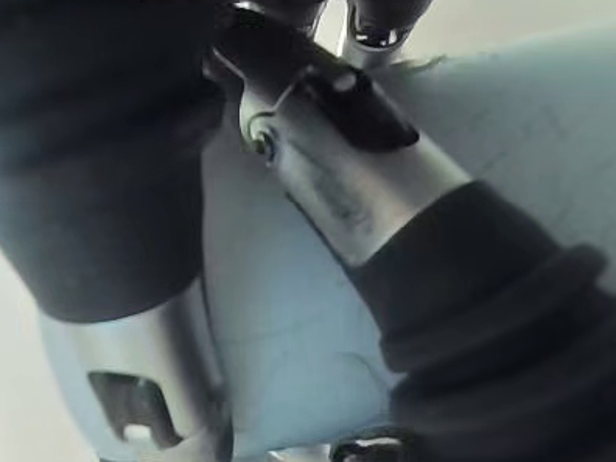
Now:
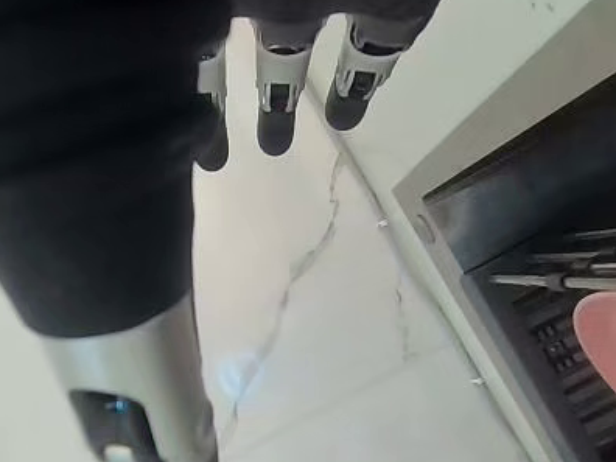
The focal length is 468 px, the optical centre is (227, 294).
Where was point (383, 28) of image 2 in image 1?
on the gripper
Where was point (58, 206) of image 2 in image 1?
on the gripper
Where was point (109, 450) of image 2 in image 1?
on the gripper
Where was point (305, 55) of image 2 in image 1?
moved
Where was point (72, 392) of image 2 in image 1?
on the gripper
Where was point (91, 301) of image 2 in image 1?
on the gripper
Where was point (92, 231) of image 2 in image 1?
on the gripper
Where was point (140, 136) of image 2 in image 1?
on the gripper
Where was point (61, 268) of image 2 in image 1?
on the gripper
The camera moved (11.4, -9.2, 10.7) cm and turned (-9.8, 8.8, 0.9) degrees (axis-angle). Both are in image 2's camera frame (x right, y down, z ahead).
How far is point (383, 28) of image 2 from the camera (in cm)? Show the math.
In image 1: it moves with the camera, so can't triangulate
Estimated depth ≈ 11.2 cm
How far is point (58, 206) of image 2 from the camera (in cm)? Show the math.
In image 1: it moves with the camera, so can't triangulate
Estimated depth ≈ 5.0 cm
